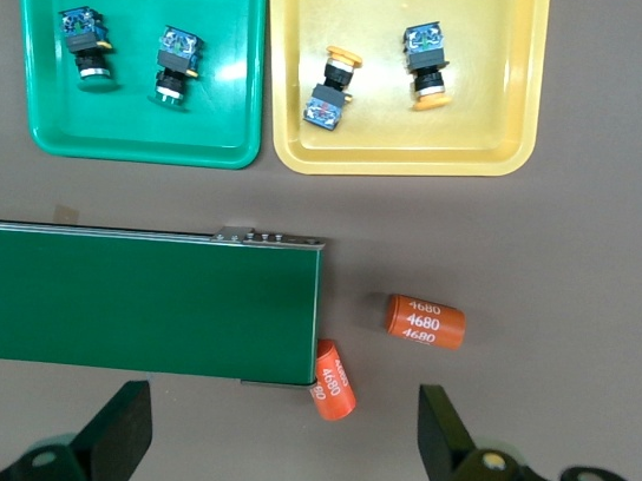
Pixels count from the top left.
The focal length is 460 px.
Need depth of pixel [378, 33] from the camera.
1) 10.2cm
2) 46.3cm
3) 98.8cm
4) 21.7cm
2
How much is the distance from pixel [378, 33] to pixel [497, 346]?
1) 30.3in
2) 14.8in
2
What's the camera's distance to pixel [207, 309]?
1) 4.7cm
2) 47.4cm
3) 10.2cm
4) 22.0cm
2
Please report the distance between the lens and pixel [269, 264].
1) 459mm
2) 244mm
1
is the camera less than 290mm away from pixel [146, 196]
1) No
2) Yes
1
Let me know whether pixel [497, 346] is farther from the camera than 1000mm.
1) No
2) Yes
1
